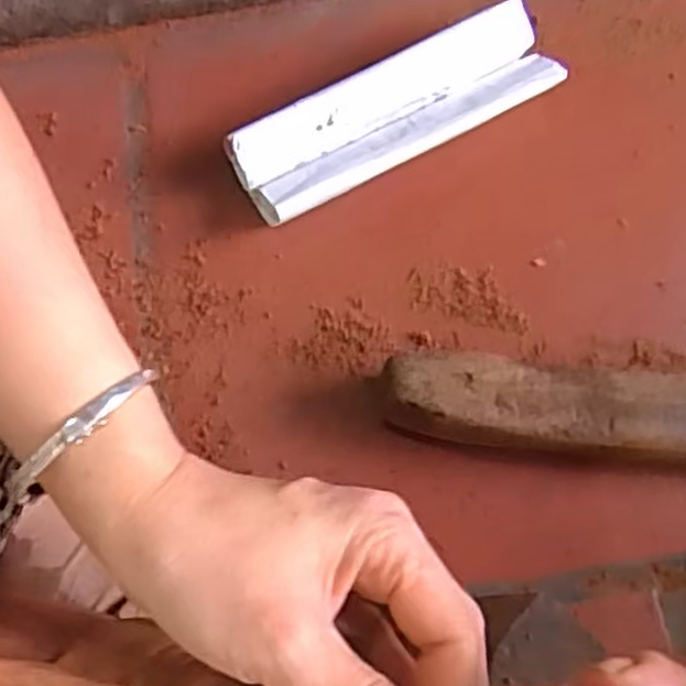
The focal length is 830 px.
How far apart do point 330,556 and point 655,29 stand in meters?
0.496

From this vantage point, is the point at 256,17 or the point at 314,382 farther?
the point at 256,17

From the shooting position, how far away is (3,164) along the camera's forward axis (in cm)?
24.6

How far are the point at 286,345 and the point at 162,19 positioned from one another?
0.247 meters

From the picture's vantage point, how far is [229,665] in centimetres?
23.7

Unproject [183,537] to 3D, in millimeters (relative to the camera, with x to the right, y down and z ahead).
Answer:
(-47, 56, 243)

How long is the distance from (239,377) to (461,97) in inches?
9.10

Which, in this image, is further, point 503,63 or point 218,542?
point 503,63

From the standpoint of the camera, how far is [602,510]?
1.587ft

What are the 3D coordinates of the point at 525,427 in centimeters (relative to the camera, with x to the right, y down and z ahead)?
(9.4, 4.3, 44.4)

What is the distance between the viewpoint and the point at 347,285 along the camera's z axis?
509mm

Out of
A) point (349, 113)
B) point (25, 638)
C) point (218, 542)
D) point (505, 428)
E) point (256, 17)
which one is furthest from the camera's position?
point (256, 17)

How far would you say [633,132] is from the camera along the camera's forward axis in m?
0.562

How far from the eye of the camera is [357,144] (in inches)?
19.93

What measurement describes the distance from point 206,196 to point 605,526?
0.304m

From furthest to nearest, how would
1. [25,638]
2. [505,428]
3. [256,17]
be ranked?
[256,17]
[505,428]
[25,638]

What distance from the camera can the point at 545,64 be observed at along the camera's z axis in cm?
53.6

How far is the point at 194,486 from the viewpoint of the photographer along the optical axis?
0.253 m

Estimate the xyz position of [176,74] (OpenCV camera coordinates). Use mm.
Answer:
(-114, -183, 547)

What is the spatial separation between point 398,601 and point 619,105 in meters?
0.427

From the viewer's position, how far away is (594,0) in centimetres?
59.2

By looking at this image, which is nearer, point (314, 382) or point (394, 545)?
point (394, 545)

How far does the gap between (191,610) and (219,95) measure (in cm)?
39.3
